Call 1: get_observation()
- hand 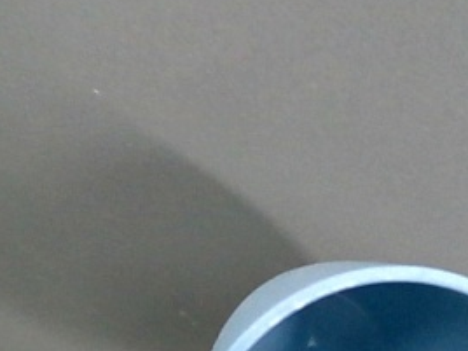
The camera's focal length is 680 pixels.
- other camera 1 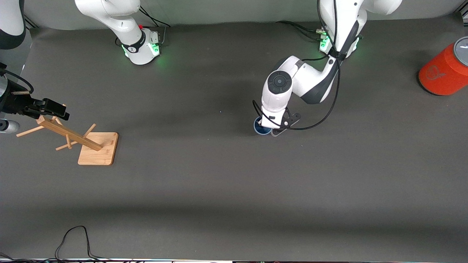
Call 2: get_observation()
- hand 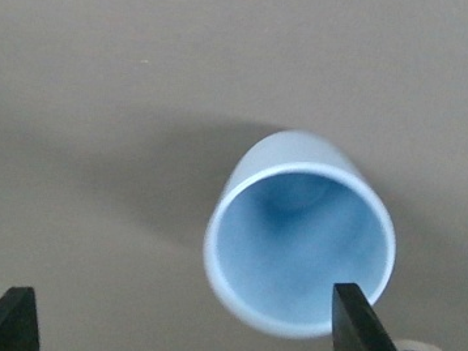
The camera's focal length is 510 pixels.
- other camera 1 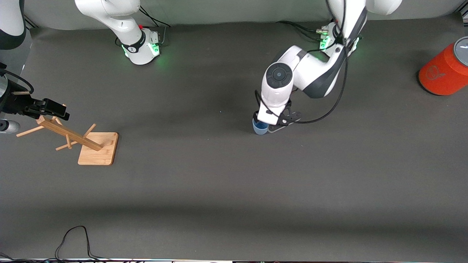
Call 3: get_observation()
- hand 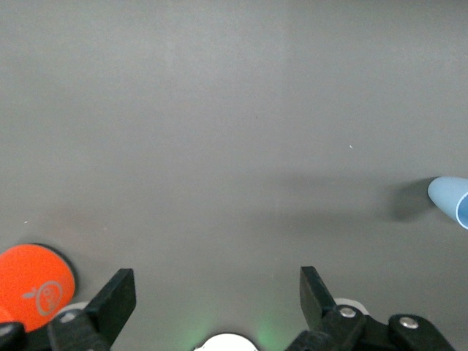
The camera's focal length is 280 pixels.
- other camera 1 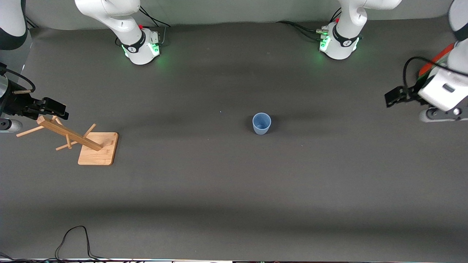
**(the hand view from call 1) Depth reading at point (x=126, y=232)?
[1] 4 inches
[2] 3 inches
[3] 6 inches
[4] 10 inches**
[4] 10 inches

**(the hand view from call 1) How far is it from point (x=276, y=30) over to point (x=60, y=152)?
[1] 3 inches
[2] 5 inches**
[1] 3 inches

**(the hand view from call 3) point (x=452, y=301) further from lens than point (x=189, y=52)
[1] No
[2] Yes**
[2] Yes

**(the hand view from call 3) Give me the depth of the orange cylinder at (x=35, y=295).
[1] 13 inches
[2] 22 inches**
[2] 22 inches

